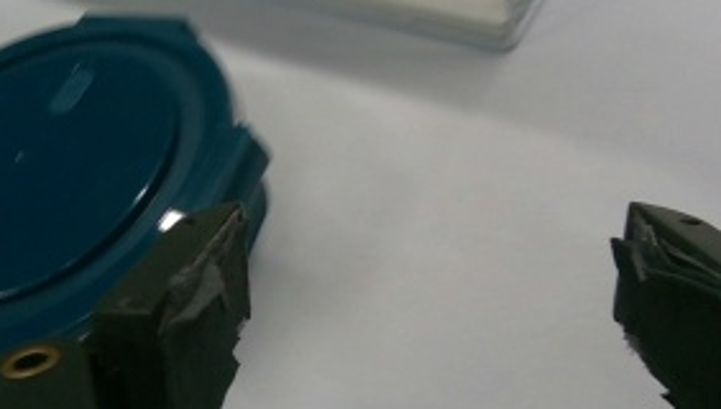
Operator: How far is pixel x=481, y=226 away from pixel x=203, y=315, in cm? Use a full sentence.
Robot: The real-world distance between pixel x=481, y=226 and pixel x=203, y=315 is approximately 16.1 cm.
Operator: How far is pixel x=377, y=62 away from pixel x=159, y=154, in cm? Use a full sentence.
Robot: The real-world distance between pixel x=377, y=62 and pixel x=159, y=154 is approximately 14.1 cm.
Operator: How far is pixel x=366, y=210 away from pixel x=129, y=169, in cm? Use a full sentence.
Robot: The real-world distance between pixel x=366, y=210 and pixel x=129, y=169 is approximately 9.8 cm.
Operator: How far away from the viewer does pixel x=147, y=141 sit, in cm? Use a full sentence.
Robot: Along the camera's viewing axis, pixel x=147, y=141 is 18.6 cm out.
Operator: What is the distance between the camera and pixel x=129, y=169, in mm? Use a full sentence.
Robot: The camera sees pixel x=129, y=169 at a depth of 180 mm.
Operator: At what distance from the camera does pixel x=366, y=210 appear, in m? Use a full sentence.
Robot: From the viewpoint of this photo, pixel x=366, y=210 is 0.239 m away.
